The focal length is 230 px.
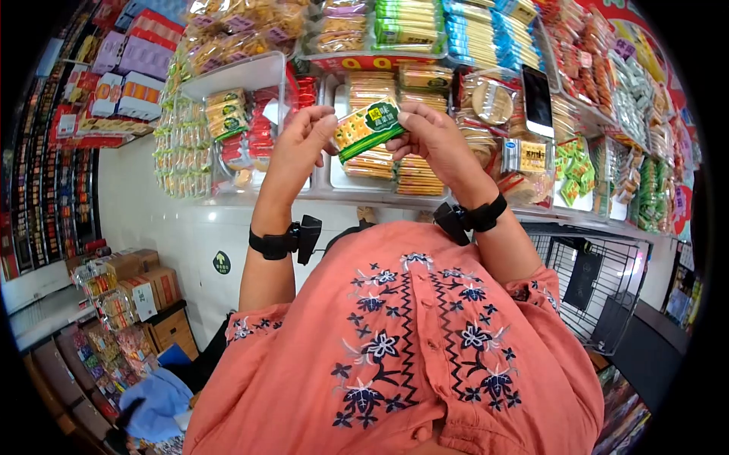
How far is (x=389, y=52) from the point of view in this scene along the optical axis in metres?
0.348

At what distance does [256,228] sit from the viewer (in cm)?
28.4

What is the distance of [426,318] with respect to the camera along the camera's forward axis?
0.187 meters

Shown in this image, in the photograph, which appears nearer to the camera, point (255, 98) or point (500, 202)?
point (500, 202)

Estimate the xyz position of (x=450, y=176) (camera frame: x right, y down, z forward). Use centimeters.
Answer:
(13.0, -6.5, 28.1)

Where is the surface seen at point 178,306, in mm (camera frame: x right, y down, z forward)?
(-1571, 735, 1607)

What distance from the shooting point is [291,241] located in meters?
0.318

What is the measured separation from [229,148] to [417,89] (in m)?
0.487

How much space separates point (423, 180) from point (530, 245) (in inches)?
10.40

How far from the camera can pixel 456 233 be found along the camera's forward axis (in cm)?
32.2

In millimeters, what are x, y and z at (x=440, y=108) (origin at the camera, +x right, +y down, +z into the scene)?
(201, -264, 453)

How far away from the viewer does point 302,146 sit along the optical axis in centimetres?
26.7

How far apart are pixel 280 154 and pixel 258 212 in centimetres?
7.7

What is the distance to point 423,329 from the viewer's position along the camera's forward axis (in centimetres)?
17.7

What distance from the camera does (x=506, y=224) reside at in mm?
265

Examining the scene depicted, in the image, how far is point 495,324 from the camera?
0.168m

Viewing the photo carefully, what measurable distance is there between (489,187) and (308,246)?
0.264m

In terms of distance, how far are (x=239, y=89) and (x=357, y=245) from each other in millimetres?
453

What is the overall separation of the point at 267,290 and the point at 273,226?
0.314ft
